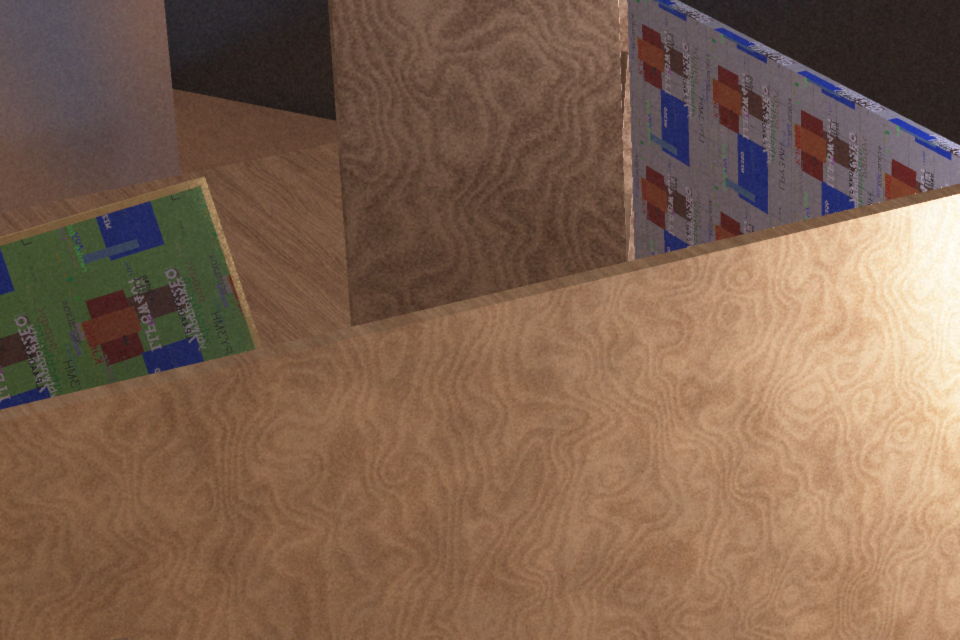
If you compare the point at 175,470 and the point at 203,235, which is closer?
the point at 175,470

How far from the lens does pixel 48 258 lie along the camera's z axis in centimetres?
313.4

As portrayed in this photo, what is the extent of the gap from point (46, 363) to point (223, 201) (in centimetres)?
66.3

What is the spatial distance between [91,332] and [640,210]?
85.7cm

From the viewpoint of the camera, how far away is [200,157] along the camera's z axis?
5.956 m

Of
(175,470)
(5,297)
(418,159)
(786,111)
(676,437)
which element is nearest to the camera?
(175,470)

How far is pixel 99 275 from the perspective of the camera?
10.371ft

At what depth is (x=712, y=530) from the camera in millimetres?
2473

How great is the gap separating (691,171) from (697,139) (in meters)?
0.049

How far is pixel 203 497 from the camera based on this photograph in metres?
2.244

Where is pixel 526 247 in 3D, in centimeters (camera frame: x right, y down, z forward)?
(4.2, -6.5, 265.6)

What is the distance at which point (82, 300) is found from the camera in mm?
3146

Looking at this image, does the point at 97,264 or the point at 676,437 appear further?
the point at 97,264

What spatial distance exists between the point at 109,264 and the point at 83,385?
0.136 m

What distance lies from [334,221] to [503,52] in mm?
1095

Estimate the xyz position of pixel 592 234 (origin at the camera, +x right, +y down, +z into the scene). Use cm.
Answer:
(10.0, -7.6, 264.7)

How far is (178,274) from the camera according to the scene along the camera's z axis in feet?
10.532

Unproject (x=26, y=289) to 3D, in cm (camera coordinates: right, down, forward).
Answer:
(-47.6, -3.2, 311.5)

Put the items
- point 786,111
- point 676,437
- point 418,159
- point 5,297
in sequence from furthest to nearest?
point 786,111 → point 5,297 → point 418,159 → point 676,437

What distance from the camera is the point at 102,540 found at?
221.9cm

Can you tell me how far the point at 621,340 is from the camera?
2365 mm

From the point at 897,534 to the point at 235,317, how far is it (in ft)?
3.082
